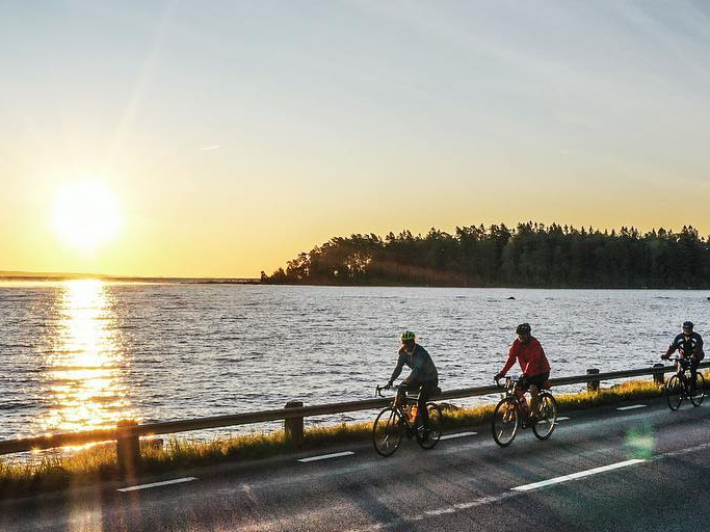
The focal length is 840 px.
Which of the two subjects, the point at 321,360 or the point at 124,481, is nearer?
the point at 124,481

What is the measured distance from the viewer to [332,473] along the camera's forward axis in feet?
41.6

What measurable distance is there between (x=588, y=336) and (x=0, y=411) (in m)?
58.0

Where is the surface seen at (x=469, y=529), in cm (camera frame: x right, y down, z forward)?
(127, 294, 916)

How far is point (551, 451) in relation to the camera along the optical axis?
1451cm

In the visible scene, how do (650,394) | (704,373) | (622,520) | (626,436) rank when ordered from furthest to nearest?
1. (704,373)
2. (650,394)
3. (626,436)
4. (622,520)

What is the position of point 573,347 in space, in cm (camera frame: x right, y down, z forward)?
(1699, 647, 6520)

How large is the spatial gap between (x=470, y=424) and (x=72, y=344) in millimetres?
63073

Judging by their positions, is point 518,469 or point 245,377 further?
point 245,377

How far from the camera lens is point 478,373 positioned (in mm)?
43825

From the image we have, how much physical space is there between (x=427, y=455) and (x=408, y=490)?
3.07 metres

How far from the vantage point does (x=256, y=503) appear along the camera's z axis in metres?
10.6

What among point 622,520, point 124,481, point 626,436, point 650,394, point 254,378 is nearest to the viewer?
point 622,520

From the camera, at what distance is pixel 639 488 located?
11203 mm

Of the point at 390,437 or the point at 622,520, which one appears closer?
the point at 622,520

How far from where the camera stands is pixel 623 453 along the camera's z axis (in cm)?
1411

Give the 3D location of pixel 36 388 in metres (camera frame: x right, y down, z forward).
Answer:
(-16.34, 6.37, 43.18)

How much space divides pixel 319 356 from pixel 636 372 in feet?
120

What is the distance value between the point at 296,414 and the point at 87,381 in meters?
34.4

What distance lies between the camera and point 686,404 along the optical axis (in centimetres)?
2110

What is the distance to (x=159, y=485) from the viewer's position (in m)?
12.0

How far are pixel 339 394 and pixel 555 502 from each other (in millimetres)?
27806

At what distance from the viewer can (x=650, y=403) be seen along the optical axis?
21.8 metres
